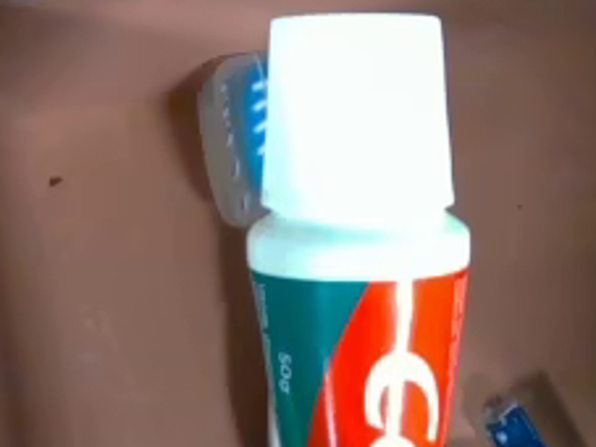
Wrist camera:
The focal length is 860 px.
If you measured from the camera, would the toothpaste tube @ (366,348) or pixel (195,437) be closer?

The toothpaste tube @ (366,348)

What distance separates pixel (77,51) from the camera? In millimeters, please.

174 millimeters

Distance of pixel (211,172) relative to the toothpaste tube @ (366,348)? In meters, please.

0.136 meters

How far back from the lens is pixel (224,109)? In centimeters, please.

19.4 centimeters

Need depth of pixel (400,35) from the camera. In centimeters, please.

7.9 centimeters

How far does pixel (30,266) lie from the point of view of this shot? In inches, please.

8.1 inches

